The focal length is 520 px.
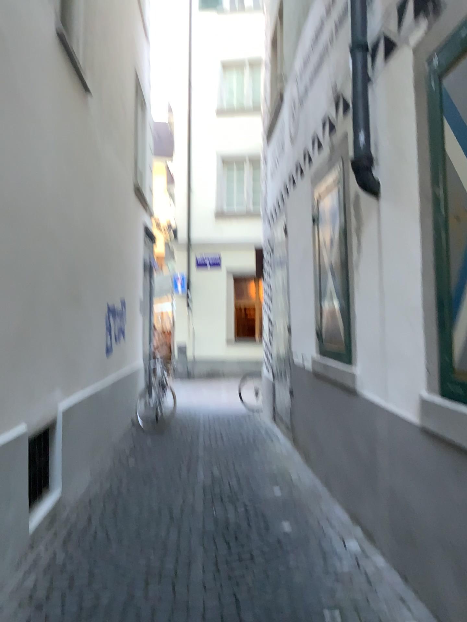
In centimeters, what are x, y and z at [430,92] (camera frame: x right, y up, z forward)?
(86, 93, 226)

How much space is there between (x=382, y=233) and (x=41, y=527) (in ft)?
9.14

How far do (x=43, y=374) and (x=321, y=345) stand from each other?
2.30 meters

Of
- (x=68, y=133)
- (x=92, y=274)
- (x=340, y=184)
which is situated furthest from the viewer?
(x=92, y=274)

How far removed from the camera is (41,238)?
333 cm

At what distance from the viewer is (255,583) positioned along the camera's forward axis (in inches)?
109

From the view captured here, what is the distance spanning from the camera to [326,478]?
432 cm

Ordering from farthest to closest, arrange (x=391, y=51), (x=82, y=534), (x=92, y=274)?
(x=92, y=274)
(x=82, y=534)
(x=391, y=51)

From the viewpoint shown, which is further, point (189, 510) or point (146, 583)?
point (189, 510)

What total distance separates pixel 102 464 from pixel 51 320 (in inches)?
76.1

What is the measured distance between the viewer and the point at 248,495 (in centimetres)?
425

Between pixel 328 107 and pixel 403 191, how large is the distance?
1661 mm

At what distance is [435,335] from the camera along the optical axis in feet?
7.72

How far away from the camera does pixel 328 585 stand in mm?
2709

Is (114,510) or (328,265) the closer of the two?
(114,510)

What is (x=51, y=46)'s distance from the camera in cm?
368

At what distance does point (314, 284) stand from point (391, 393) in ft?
6.41

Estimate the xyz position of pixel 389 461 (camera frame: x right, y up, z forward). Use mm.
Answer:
(874, -879, 2887)

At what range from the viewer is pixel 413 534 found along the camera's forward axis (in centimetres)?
255

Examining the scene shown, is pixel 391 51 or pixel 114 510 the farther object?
pixel 114 510

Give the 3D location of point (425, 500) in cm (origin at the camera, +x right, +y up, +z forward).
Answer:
(89, -91, 240)

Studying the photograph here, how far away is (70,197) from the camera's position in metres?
4.14

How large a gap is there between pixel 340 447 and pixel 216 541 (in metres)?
1.16
